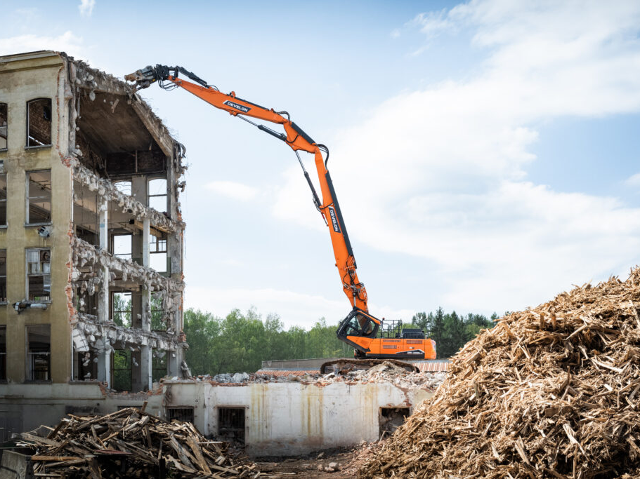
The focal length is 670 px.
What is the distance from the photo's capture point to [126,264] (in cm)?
2866

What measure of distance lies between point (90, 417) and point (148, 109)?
1782 cm

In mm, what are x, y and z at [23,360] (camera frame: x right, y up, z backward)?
(-10570, -4308, -24013)

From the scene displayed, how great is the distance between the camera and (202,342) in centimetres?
7225

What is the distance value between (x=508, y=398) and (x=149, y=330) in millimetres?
21506

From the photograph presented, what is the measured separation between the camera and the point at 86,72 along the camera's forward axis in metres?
26.4

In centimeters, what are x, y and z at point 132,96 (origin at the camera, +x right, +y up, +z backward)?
(-822, 628, -2954)

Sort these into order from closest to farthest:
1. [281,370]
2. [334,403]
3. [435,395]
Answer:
1. [435,395]
2. [334,403]
3. [281,370]

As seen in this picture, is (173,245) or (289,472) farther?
(173,245)

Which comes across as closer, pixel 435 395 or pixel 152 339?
pixel 435 395

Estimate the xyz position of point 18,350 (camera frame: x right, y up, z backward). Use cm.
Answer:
(-1085, -400, -2425)

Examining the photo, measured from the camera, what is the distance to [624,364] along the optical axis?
38.8 feet

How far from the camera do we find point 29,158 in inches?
1000

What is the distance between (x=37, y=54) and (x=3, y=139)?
16.7 ft

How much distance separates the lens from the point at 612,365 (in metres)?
11.9

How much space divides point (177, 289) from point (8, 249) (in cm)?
973

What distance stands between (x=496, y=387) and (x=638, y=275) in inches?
163

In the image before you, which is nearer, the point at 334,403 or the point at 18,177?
the point at 334,403

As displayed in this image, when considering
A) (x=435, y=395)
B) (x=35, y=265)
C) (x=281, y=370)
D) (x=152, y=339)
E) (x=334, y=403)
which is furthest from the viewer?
(x=281, y=370)

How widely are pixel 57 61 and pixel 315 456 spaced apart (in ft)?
56.9

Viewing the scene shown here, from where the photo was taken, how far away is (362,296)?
23.4 meters

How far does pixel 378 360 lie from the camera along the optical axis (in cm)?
2267

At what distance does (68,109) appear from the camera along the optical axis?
83.8 feet
